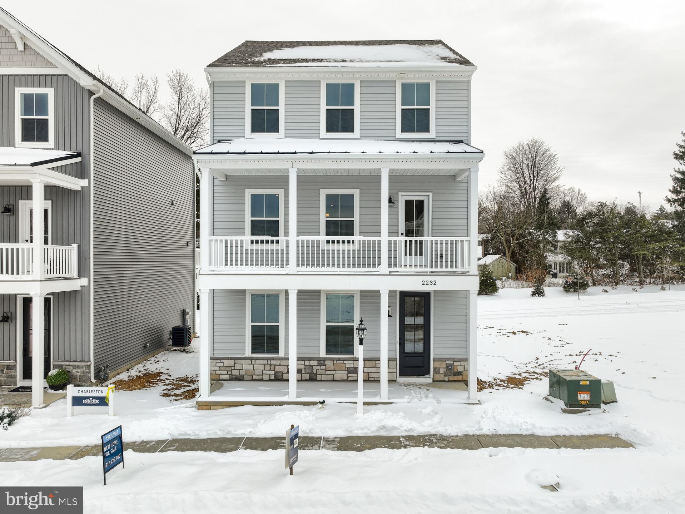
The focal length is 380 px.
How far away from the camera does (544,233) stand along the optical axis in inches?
1192

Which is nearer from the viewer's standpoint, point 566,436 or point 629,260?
point 566,436

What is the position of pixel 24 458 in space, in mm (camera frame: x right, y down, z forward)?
(-5412, 3423, 6469)

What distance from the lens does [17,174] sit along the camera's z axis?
29.2 feet

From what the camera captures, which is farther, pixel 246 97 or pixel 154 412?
pixel 246 97

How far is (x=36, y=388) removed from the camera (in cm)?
881

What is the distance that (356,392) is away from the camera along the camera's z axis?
9500 mm

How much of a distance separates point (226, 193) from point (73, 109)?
4656 mm

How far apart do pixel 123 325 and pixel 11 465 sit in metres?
6.10

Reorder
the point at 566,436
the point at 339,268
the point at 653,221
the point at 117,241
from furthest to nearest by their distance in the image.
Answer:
the point at 653,221 > the point at 117,241 > the point at 339,268 > the point at 566,436

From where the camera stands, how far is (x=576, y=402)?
8113 millimetres

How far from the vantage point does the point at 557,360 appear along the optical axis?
40.9ft

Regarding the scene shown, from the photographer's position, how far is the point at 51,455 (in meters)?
6.55

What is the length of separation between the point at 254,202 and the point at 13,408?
737 centimetres

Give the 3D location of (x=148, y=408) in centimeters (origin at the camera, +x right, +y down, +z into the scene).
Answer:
(-442, 345, 867)

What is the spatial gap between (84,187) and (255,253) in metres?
5.24

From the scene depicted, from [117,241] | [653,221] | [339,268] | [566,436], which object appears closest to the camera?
[566,436]

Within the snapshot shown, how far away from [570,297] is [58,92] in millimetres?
27024

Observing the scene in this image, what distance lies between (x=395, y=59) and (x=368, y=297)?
22.5 feet

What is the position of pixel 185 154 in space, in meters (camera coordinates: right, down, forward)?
(-6.89, -4.51, 16.73)

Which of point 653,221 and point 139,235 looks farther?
point 653,221

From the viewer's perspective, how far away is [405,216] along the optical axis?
10.8 metres

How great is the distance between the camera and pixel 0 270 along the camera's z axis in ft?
33.7
